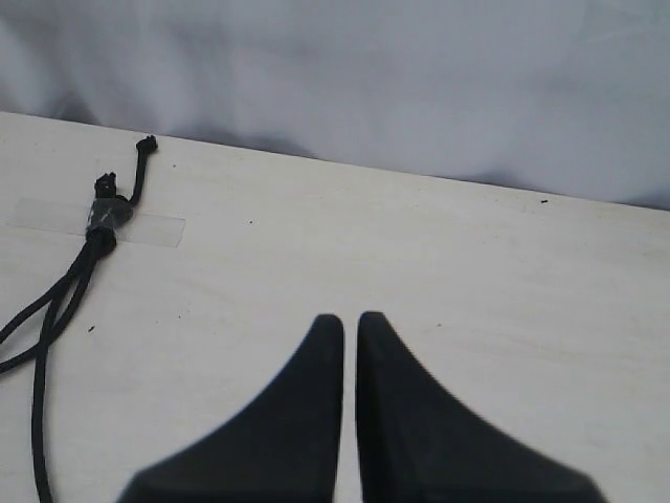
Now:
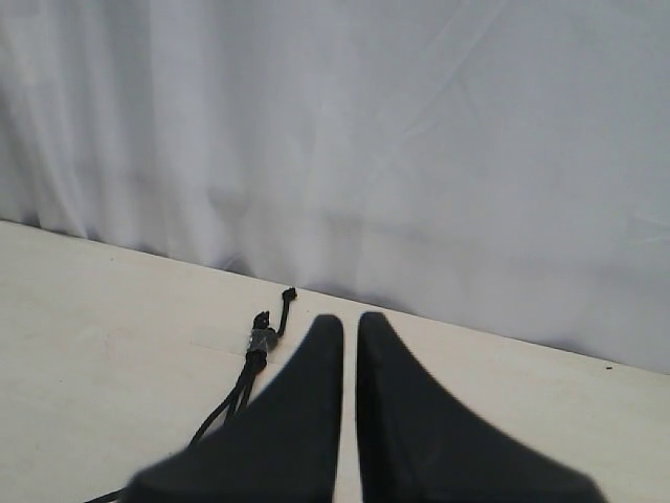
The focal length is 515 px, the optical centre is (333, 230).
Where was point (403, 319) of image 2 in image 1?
[300, 166]
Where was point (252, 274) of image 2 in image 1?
[96, 120]
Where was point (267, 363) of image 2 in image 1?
[118, 242]
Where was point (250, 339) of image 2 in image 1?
[91, 212]
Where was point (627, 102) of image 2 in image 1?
out of view
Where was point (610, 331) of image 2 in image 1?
[548, 158]
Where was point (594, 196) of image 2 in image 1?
out of view
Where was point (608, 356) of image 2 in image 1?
[543, 187]
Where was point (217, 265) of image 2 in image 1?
[45, 113]
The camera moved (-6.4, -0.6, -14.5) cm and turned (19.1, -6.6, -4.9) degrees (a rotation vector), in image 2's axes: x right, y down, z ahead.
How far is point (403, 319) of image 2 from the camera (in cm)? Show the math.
Same point in image 1: (300, 166)
Lens distortion: small
With the camera's turn undone = (300, 166) rotated by (-19.1, 6.6, 4.9) degrees = (358, 340)
Disparity in x = 358 - 403 = -45 px
Pixels from centre = 358 - 333 = 25 px
Depth = (focal length × move right - pixels from centre × move ahead) / disparity = (515 × (-6.4) - 25 × (-14.5)) / (-45) = (-3296 - (-362.5)) / (-45) = -2933.5 / (-45) = 65.2 cm
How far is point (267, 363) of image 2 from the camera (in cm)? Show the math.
Same point in image 1: (118, 242)
Lens distortion: small
With the camera's turn undone = (118, 242) rotated by (-19.1, 6.6, 4.9) degrees = (167, 401)
Disparity in x = 167 - 267 = -100 px
Pixels from centre = 167 - 333 = -166 px
Depth = (focal length × move right - pixels from centre × move ahead) / disparity = (515 × (-6.4) - (-166) × (-14.5)) / (-100) = (-3296 - 2407) / (-100) = -5703 / (-100) = 57.0 cm
